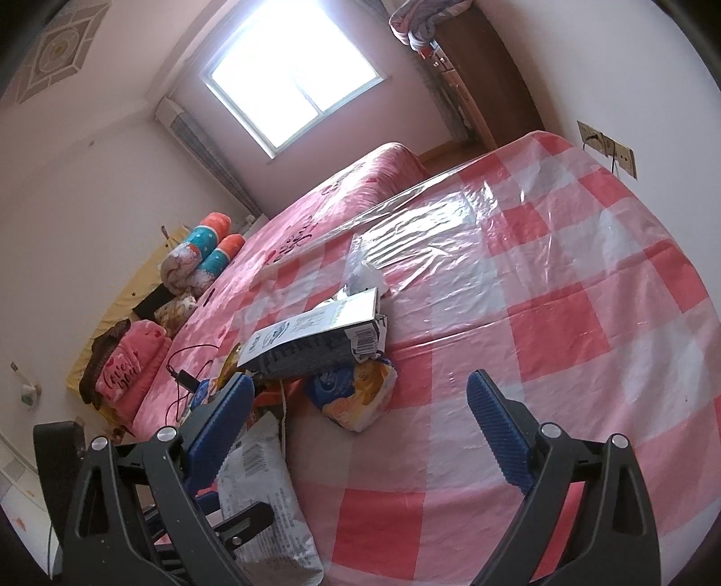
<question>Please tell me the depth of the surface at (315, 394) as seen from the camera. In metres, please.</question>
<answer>About 0.209 metres.</answer>
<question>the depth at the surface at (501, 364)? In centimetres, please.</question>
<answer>Around 14.8 centimetres.</answer>
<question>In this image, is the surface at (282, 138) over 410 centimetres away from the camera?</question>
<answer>No.</answer>
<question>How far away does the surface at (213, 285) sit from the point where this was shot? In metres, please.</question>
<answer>Estimated at 1.712 metres.</answer>
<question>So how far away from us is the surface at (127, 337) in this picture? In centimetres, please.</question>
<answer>About 130.5 centimetres from the camera.</answer>
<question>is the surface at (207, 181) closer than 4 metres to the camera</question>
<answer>Yes.</answer>
